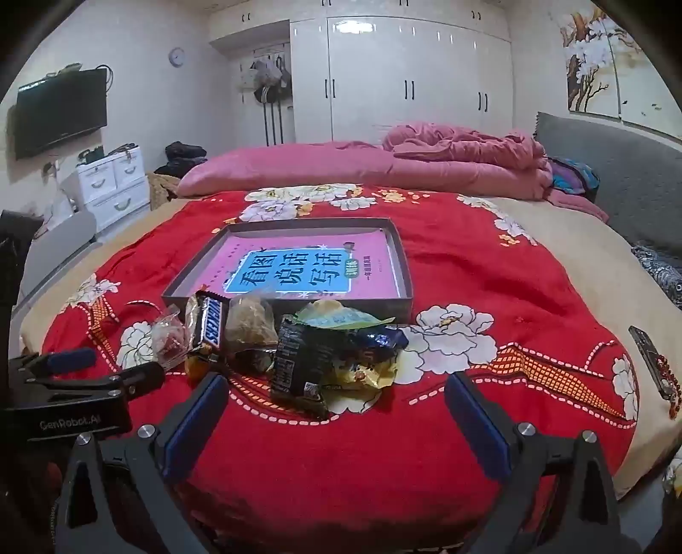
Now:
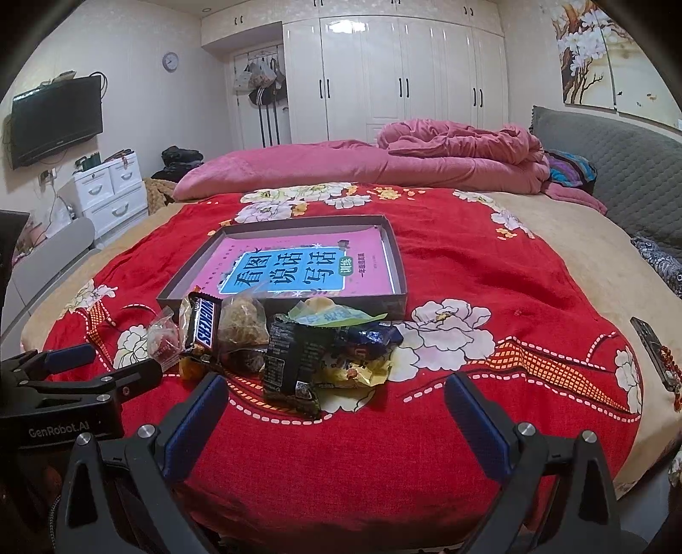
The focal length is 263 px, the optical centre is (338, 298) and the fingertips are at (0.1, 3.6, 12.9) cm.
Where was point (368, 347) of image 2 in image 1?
[376, 350]
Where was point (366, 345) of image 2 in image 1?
[374, 348]
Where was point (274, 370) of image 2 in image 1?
[283, 372]
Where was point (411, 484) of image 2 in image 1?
[414, 485]
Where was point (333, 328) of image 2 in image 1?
[342, 331]
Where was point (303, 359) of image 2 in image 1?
[313, 361]
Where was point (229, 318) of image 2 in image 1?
[238, 318]
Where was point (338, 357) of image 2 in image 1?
[346, 359]
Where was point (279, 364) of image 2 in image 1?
[289, 365]
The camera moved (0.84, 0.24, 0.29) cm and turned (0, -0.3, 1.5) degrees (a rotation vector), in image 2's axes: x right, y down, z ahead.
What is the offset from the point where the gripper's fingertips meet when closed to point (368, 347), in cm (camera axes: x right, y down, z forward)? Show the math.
Same point in image 1: (376, 350)
Lens distortion: small
With the camera's turn undone = (376, 350) rotated by (0, 0.3, -1.5) degrees = (379, 349)
Disparity in x = 379 - 368 = 11 px
Pixels from centre = 379 - 338 = 41 px
Depth = (focal length * move right - pixels from centre * move ahead) / disparity = (263 * 0.84 - 41 * 0.29) / 11 = (220.92 - 11.89) / 11 = 209.03 / 11 = 19.0 cm
Right of the camera = (x - centre x) * depth / focal length = (368 - 338) * 19.0 / 263 = 2.2 cm
Down from the camera = (y - centre y) * depth / focal length = (347 - 298) * 19.0 / 263 = 3.5 cm
From the fingertips = (right, down, depth) - fingertips = (2.2, 3.5, 19.0) - (0.1, 3.6, 12.9) = (2.1, -0.1, 6.1) cm
Would closing now pinch that exact spot? no
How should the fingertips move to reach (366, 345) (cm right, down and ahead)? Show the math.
Same point in image 1: (374, 348)
Lens distortion: small
With the camera's turn undone = (374, 348) rotated by (0, 0.3, -1.5) degrees = (377, 347)
Disparity in x = 377 - 366 = 11 px
Pixels from centre = 377 - 338 = 39 px
Depth = (focal length * move right - pixels from centre * move ahead) / disparity = (263 * 0.84 - 39 * 0.29) / 11 = (220.92 - 11.31) / 11 = 209.61 / 11 = 19.1 cm
Right of the camera = (x - centre x) * depth / focal length = (366 - 338) * 19.1 / 263 = 2.0 cm
Down from the camera = (y - centre y) * depth / focal length = (345 - 298) * 19.1 / 263 = 3.4 cm
From the fingertips = (right, down, depth) - fingertips = (2.0, 3.4, 19.1) - (0.1, 3.6, 12.9) = (1.9, -0.2, 6.2) cm
Would closing now pinch that exact spot? no
